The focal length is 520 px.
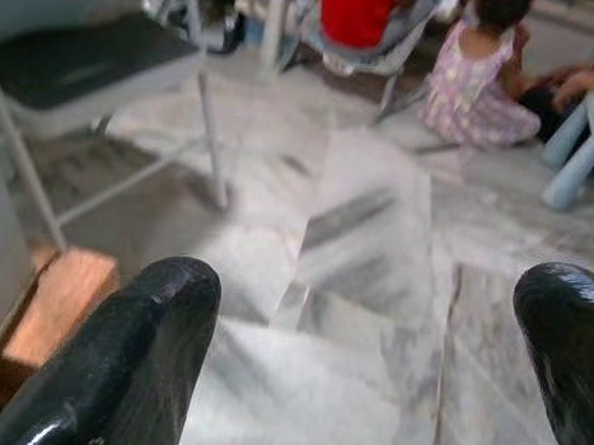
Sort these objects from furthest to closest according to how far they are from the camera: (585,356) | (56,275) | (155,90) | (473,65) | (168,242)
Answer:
(473,65), (168,242), (155,90), (56,275), (585,356)

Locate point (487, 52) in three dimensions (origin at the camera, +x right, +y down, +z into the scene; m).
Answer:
(0.569, -0.504, 1.519)

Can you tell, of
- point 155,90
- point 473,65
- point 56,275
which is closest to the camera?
point 56,275

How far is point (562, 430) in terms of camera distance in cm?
8.2

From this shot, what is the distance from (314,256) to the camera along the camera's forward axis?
119.3cm

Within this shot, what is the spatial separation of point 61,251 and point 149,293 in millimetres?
851

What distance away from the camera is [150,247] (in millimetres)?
1136

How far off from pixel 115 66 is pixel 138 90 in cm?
5.3

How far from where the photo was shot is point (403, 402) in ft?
3.109

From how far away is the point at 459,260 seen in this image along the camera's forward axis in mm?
1258

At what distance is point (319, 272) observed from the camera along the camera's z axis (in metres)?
1.155

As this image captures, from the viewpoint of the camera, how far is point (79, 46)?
0.910 metres

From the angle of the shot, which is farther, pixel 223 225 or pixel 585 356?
pixel 223 225

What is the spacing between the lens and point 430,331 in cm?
108.1

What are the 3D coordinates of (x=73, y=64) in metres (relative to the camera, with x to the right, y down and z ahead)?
(-0.367, -0.259, 0.877)

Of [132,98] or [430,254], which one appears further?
[430,254]

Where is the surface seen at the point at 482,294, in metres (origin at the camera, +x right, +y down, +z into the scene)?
(0.440, 0.170, 1.183)

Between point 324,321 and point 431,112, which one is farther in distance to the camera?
point 431,112

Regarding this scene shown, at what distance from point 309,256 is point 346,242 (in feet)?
0.356

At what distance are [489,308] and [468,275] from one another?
0.100m

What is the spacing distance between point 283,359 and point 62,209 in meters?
0.613

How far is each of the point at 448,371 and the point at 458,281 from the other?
0.858ft

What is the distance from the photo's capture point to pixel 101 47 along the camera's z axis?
92.2 cm
